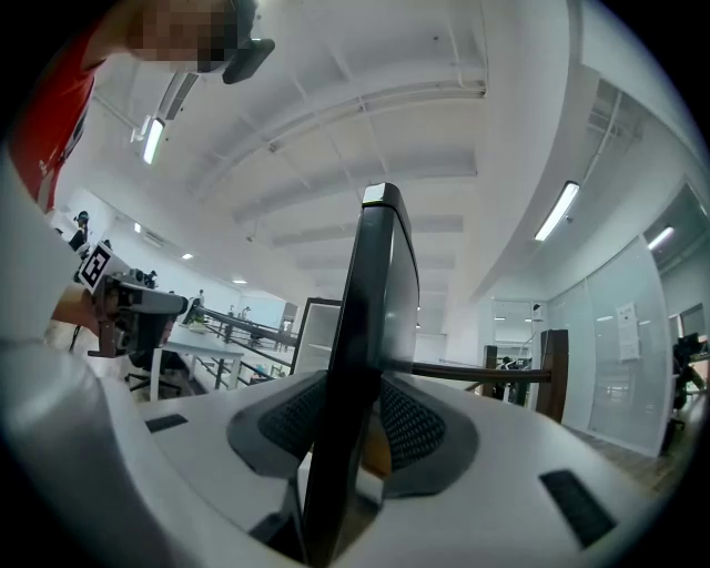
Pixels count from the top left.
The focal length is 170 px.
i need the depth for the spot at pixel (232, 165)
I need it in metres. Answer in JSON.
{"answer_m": 2.22}

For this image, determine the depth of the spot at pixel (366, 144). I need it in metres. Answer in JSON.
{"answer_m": 2.05}

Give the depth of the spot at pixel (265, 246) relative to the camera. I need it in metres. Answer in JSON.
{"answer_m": 5.36}

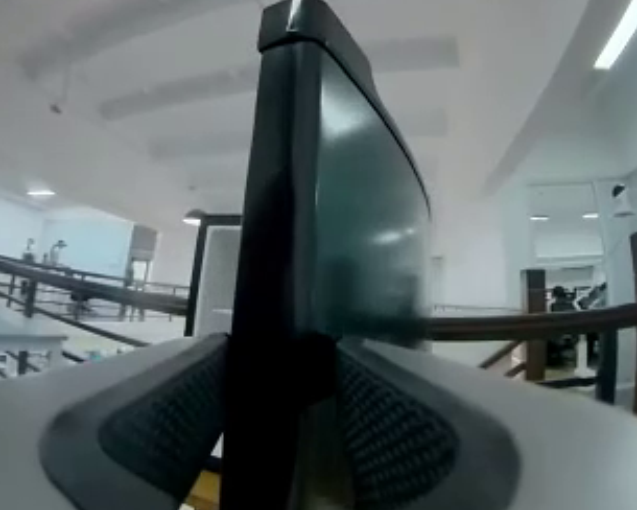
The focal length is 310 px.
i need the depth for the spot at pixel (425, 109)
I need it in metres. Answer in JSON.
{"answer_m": 4.26}

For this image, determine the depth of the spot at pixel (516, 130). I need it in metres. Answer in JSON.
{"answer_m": 1.94}

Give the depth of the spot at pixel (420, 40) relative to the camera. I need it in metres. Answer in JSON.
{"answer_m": 2.94}

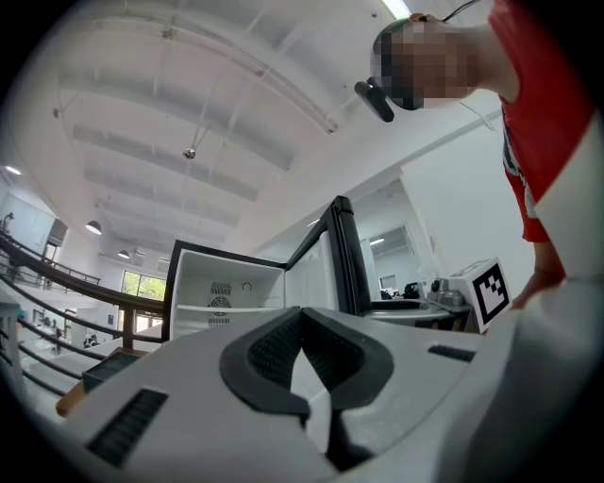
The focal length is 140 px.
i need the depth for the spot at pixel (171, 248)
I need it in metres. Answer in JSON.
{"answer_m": 5.31}

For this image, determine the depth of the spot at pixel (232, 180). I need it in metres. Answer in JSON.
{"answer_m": 3.27}

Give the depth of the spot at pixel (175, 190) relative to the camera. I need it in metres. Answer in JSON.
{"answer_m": 3.07}

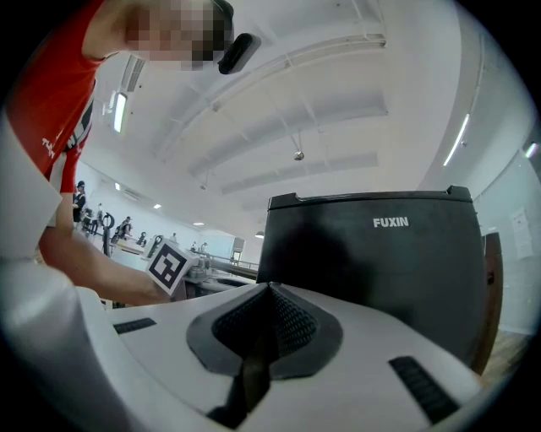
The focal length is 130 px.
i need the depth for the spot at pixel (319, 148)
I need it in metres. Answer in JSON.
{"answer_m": 2.76}

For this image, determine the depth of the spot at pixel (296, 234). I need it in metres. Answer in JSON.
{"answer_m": 0.20}

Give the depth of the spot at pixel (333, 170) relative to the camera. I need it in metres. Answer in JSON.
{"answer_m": 3.19}

